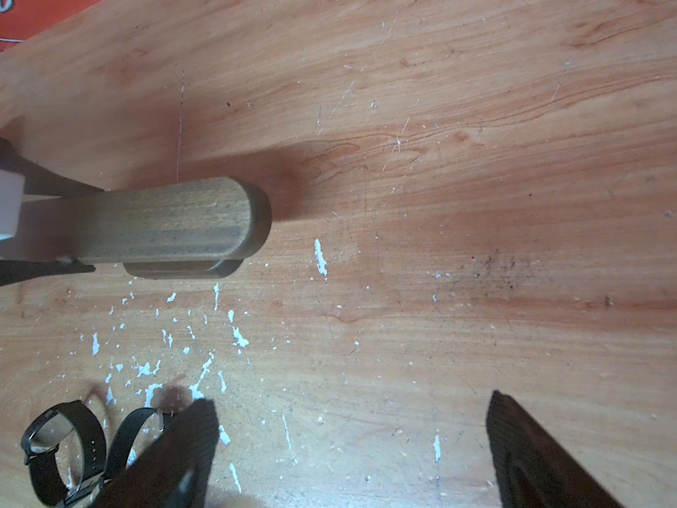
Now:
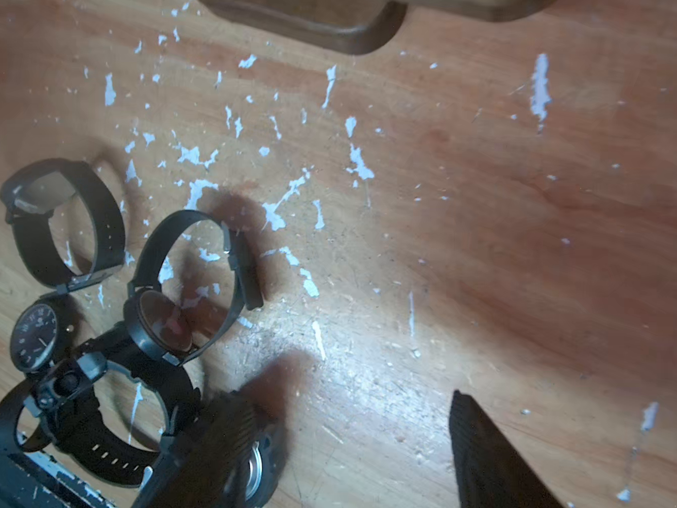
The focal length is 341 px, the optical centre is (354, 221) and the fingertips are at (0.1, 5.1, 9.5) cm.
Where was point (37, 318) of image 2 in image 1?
out of view
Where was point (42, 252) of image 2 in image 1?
[50, 482]
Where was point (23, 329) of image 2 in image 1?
out of view
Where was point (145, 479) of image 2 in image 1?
out of view
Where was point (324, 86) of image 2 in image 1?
[213, 296]
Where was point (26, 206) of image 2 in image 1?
[40, 449]
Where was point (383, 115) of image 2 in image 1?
[247, 302]
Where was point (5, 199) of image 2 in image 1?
[24, 447]
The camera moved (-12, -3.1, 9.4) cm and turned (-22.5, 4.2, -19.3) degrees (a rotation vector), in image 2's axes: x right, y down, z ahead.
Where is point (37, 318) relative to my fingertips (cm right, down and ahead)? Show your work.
Match in image 1: out of view, so can't triangulate
Depth by eye ~ 22.1 cm
Right of the camera ~ -20.5 cm
Down from the camera ~ 5.9 cm
From the fingertips = (right, down, depth) - fingertips = (-20.5, 5.9, 22.1) - (0.1, 5.1, 9.5) = (-20.6, 0.8, 12.6) cm
Is that point where the fingertips would close? no
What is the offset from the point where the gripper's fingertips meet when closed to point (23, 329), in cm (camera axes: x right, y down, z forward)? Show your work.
Match in image 1: out of view, so can't triangulate
Depth by eye ~ 22.1 cm
Right of the camera ~ -21.4 cm
Down from the camera ~ 6.6 cm
From the fingertips = (right, down, depth) - fingertips = (-21.4, 6.6, 22.1) - (0.1, 5.1, 9.5) = (-21.5, 1.5, 12.6) cm
Is that point where the fingertips would close? no
